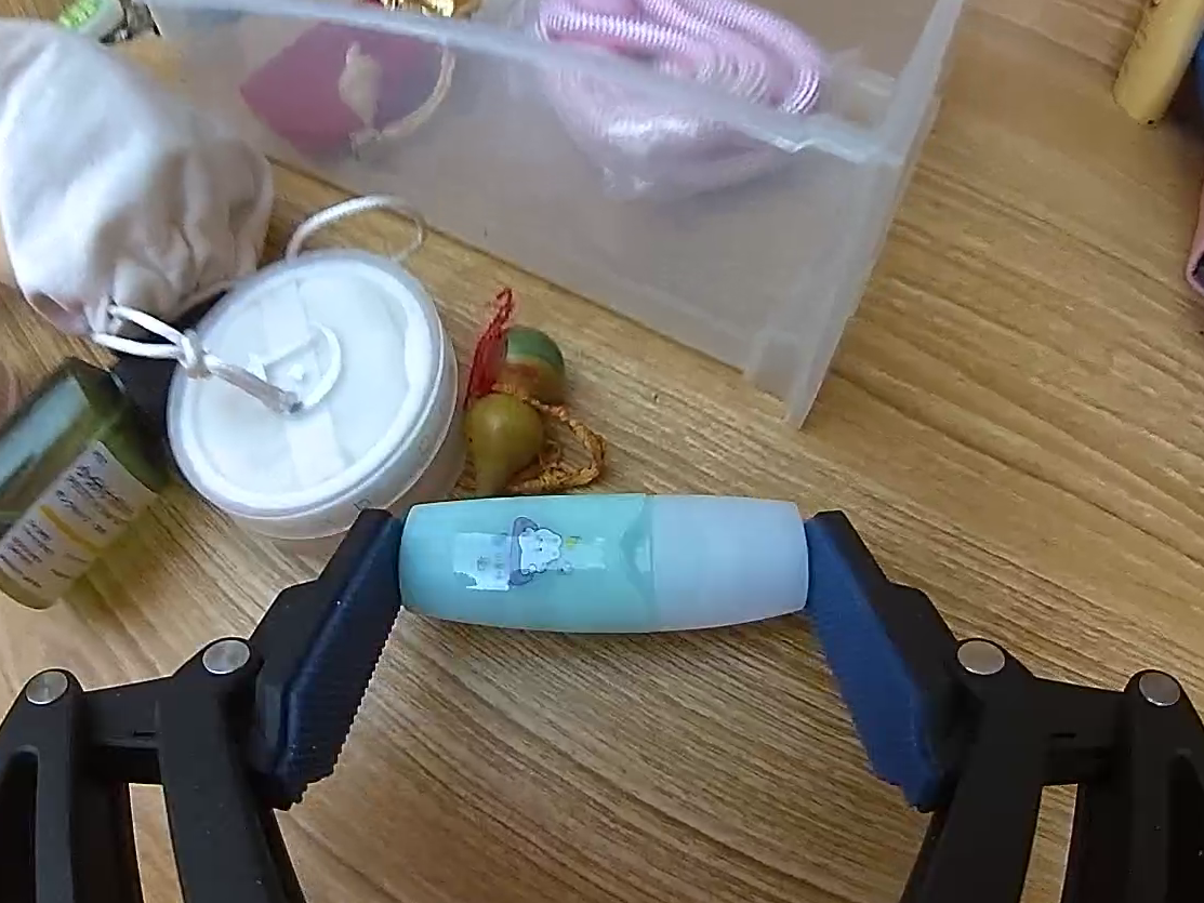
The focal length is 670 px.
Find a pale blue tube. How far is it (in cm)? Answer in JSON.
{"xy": [515, 561], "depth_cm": 10.5}
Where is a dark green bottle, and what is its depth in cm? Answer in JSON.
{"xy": [70, 468], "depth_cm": 10.9}
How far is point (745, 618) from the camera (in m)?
0.106
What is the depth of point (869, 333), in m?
0.163
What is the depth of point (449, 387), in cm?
13.0
